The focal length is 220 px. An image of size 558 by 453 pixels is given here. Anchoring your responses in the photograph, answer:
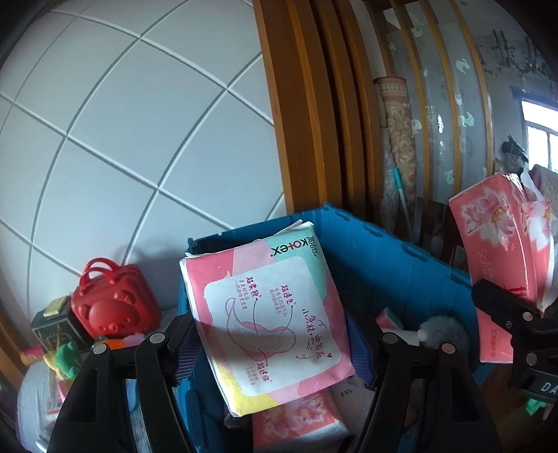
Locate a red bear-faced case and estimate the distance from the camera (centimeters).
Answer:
[112,303], 47.9 centimeters

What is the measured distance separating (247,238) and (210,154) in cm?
33.0

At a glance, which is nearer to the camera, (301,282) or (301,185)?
(301,282)

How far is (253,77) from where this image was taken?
62.5 centimetres

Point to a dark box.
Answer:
(56,324)

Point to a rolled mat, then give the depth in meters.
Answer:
(398, 139), 0.879 meters

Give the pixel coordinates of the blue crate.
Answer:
(401,254)

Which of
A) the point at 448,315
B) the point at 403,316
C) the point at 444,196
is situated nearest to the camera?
the point at 448,315

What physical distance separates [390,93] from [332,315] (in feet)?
3.804

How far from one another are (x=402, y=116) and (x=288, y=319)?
1157mm

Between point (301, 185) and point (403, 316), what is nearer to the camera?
point (403, 316)

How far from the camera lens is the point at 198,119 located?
601 mm

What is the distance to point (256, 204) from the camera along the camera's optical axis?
0.797m

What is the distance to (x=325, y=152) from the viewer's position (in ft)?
2.266

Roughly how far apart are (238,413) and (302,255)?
8.5 centimetres

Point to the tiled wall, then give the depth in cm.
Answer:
(122, 122), 48.1 cm

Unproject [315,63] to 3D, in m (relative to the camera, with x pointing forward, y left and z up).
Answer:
(0.556, -0.139, 0.605)

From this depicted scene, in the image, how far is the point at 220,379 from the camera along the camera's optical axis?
0.081 metres

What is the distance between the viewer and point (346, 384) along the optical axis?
0.203m

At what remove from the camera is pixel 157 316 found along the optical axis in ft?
1.969

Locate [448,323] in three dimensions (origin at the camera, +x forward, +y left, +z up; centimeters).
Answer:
(21.9, -25.2, -12.5)

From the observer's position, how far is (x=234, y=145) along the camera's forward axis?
0.689 m
